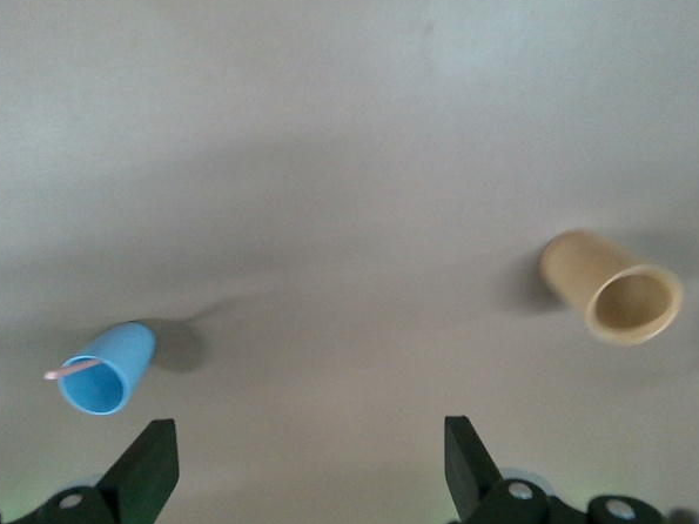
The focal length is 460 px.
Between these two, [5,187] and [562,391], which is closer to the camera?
[5,187]

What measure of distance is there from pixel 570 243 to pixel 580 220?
1.64 inches

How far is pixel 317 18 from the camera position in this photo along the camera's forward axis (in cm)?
45.8

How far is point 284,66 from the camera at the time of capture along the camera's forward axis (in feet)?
1.558

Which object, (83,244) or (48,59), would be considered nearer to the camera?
(48,59)

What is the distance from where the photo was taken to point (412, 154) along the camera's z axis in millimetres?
505

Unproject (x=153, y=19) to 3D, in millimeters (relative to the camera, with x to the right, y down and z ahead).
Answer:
(-203, -251, 461)

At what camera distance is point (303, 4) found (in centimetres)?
45.3

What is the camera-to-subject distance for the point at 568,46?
1.513ft

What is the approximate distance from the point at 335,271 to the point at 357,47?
0.830 feet

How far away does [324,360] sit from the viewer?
60.3 cm

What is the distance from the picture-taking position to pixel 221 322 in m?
0.587

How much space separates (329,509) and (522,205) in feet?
1.742

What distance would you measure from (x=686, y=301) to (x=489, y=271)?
24.8cm

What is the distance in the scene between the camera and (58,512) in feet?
0.322

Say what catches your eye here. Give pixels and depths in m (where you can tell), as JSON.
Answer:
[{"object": "chopstick", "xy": [78, 368], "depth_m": 0.492}, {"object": "cup", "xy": [106, 371]}]

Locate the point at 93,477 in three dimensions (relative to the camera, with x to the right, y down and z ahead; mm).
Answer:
(-392, 331, 687)
